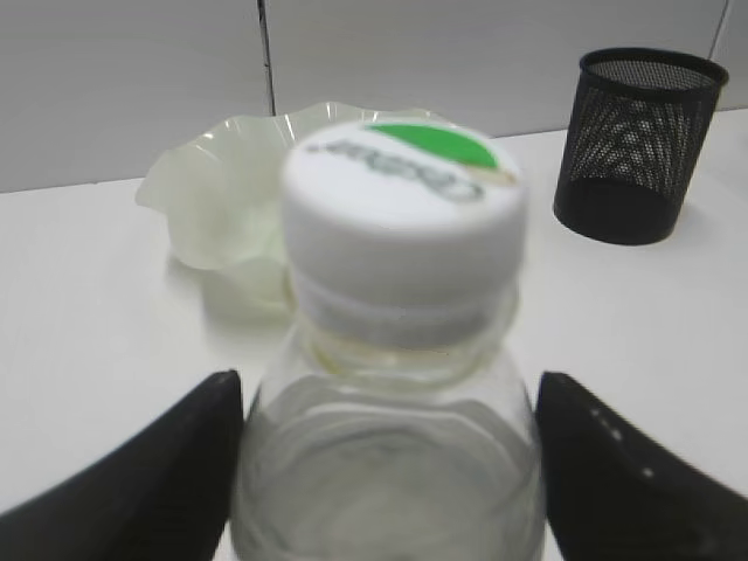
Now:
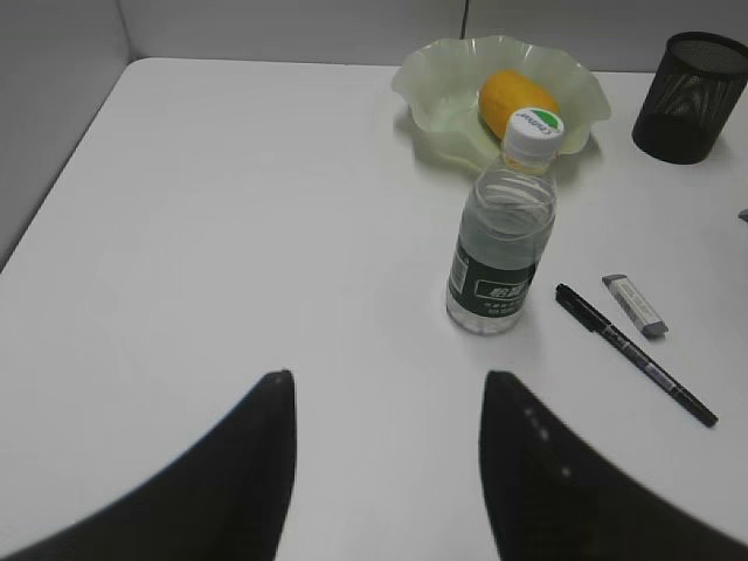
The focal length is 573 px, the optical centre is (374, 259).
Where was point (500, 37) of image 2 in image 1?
[328, 106]
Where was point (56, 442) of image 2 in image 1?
out of view
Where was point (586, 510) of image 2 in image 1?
on the gripper
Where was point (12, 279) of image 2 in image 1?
out of view
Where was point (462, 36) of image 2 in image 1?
[271, 115]
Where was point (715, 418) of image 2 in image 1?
out of view
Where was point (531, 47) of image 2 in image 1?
[376, 114]
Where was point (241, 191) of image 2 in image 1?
out of view
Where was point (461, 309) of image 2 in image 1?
out of view
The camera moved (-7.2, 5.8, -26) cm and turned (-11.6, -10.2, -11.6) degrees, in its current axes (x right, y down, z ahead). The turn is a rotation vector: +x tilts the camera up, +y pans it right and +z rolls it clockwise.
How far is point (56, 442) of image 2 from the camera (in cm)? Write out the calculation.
In image 1: out of view, so can't triangulate
Estimated depth ≈ 35.3 cm
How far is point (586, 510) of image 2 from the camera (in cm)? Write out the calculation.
In image 1: it moves with the camera, so can't triangulate
Estimated depth ≈ 7.1 cm
